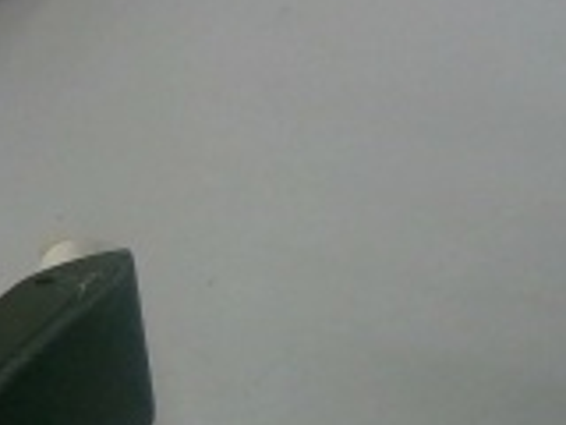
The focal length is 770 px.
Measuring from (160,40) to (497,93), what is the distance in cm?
10.1

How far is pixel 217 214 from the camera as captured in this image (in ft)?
0.618

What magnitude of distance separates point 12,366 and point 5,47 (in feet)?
0.656

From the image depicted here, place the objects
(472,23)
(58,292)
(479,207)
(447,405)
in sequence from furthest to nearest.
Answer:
1. (472,23)
2. (479,207)
3. (447,405)
4. (58,292)

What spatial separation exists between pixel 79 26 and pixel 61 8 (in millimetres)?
13

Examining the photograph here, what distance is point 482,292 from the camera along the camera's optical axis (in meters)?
0.151

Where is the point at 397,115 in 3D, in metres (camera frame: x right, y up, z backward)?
(0.028, 0.023, -0.186)

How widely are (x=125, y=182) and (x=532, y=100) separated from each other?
0.336 feet

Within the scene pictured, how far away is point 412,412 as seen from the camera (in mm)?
142

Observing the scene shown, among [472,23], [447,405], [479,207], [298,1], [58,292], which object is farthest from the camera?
[298,1]

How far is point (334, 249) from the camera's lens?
0.170 meters

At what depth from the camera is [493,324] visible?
5.76 inches

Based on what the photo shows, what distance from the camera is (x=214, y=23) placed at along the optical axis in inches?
9.07

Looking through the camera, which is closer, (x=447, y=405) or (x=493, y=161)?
(x=447, y=405)

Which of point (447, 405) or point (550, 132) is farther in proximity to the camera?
point (550, 132)

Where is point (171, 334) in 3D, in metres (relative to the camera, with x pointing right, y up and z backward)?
(-0.024, -0.027, -0.173)

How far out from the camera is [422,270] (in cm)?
15.9

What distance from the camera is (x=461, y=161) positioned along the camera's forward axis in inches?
6.77

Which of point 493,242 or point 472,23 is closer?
point 493,242

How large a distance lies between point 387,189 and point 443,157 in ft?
0.049

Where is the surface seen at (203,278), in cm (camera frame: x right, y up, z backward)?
(-1.7, -1.5, -17.8)

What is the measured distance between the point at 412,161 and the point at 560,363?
61 mm

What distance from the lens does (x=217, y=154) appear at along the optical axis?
0.200m
